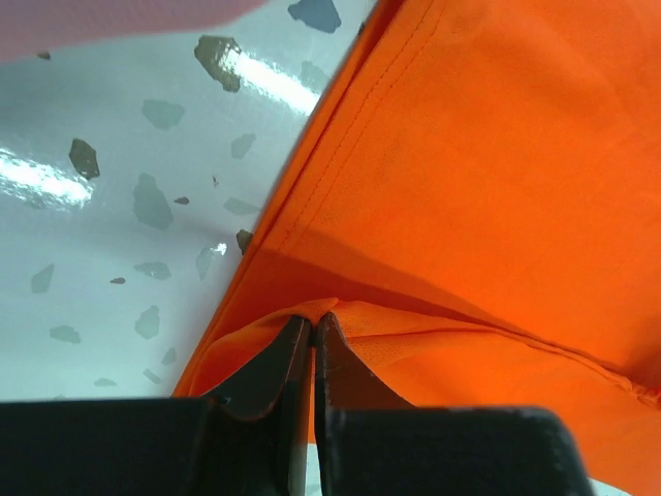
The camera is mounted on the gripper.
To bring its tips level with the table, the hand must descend 4.3 centimeters.
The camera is 15.8 centimeters above the table.
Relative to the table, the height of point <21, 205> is 0.0 centimeters.
